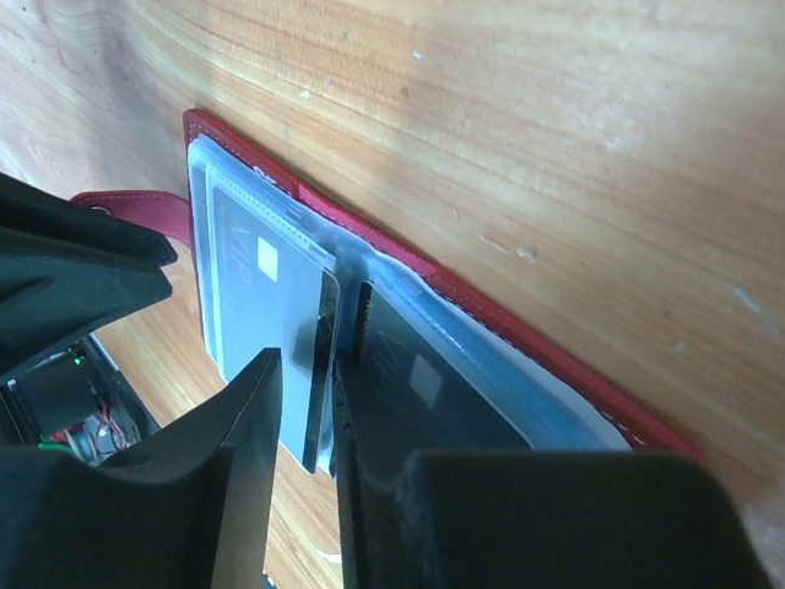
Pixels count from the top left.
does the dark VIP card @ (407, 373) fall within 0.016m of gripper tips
no
